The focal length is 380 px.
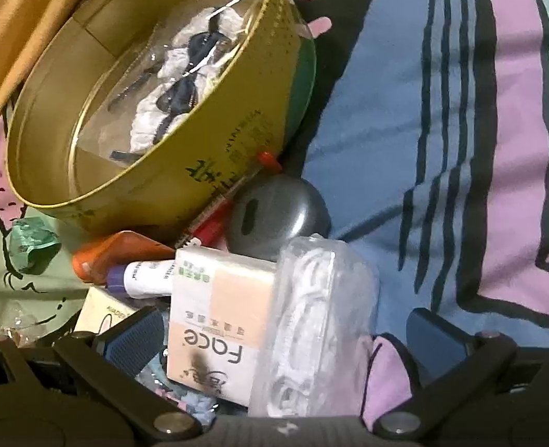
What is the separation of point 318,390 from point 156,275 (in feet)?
0.422

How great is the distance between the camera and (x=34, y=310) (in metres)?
0.301

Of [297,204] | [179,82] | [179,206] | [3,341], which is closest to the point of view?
[3,341]

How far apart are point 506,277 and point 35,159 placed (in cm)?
37.9

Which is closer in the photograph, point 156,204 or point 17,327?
point 156,204

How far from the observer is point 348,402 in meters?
0.155

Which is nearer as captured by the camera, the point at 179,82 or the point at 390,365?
the point at 390,365

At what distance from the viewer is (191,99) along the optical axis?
0.290 metres

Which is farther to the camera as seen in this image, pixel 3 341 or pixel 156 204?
pixel 156 204

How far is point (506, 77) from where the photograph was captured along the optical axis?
197mm

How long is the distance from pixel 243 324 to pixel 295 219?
62mm

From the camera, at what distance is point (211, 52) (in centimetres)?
28.8

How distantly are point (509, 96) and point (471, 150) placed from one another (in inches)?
1.92

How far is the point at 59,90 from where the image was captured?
34.9cm

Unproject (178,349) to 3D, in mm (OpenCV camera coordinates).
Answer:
(-50, 65, 189)

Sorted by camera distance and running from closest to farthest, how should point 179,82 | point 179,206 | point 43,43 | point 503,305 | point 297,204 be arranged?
point 503,305 → point 297,204 → point 179,206 → point 179,82 → point 43,43

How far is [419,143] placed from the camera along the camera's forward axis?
0.209m

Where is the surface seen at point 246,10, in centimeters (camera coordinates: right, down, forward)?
(-2.4, -17.6, 28.7)

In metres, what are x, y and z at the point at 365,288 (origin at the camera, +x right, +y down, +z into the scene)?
(0.042, 0.030, 0.174)

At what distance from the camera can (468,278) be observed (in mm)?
171

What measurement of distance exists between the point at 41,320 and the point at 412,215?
318 millimetres

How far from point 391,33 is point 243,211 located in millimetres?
165

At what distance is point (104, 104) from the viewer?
349 mm
